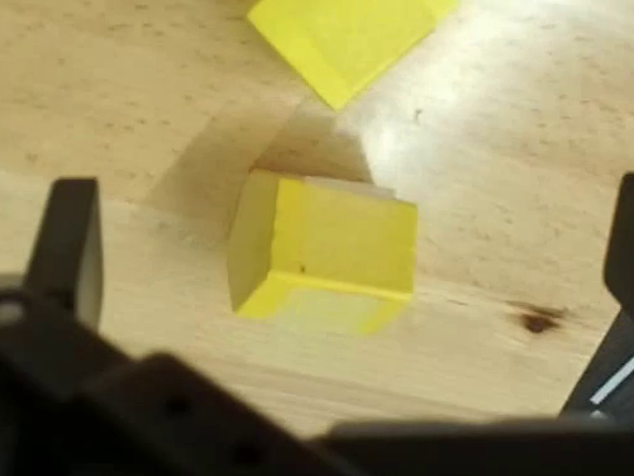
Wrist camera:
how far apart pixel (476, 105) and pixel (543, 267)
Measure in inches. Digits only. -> 2.4
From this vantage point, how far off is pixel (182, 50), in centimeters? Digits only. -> 24.7
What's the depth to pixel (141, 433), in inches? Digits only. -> 3.4
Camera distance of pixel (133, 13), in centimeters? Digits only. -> 23.9
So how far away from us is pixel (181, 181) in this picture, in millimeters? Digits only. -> 264
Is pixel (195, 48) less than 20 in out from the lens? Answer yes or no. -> yes
